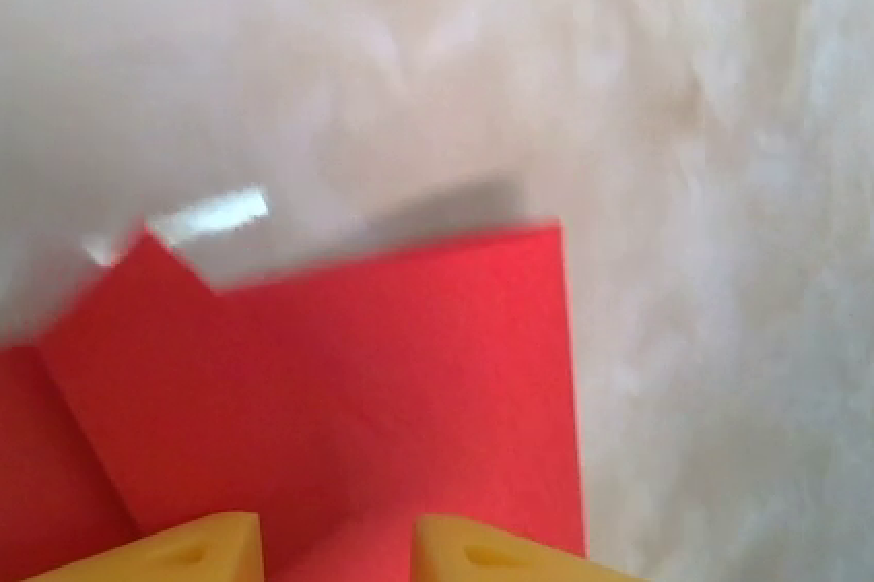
Viewed through the wrist-mounted camera, the folded paper at pixel column 343, row 370 is displaced vertically from the gripper's boresight by 1.3 cm up.
Counting only the direction the gripper points, the folded paper at pixel column 343, row 370 is ahead of the jaw tips by 1.7 cm.
To be in line with the folded paper at pixel column 343, row 370, the fingertips should slide 0.1 cm right.
